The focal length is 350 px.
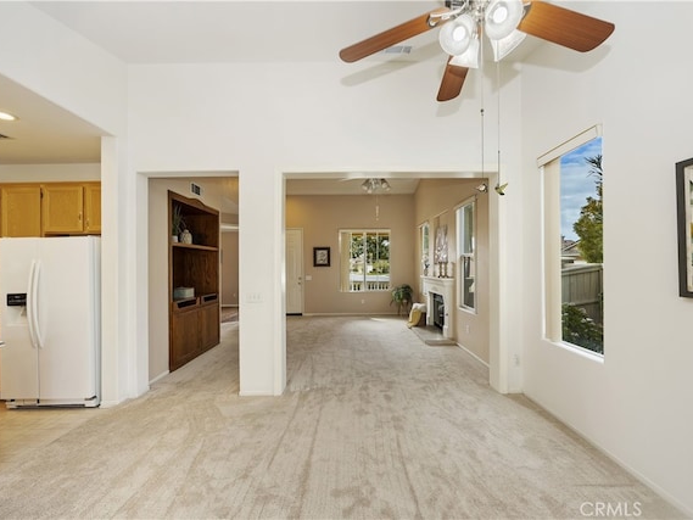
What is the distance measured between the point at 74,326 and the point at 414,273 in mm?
7146

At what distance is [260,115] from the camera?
352cm

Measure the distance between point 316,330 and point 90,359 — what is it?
4.13 meters

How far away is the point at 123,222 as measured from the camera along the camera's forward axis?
3457 millimetres

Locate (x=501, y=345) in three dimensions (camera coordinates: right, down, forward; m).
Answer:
(1.53, 0.84, 3.46)

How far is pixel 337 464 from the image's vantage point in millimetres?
2269

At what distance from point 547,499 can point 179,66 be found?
4513mm

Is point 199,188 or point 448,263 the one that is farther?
point 448,263

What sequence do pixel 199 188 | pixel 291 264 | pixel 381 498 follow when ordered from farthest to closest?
pixel 291 264, pixel 199 188, pixel 381 498

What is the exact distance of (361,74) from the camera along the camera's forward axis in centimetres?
347

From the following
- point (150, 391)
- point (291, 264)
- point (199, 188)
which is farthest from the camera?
point (291, 264)

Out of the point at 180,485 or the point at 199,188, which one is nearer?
the point at 180,485

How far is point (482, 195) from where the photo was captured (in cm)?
446

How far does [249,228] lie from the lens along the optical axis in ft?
11.5

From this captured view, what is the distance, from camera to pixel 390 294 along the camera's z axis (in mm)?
9146

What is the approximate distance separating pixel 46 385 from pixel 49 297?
0.81 meters

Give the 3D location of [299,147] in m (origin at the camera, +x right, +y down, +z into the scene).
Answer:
(-0.47, -1.11, 3.51)

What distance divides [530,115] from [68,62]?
3937 mm

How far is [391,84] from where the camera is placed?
3473 mm

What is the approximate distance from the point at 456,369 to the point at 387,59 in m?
3.50

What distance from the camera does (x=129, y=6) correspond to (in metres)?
2.65

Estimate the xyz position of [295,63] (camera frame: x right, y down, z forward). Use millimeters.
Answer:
(-501, -1939, 3493)

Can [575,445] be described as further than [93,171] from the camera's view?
No
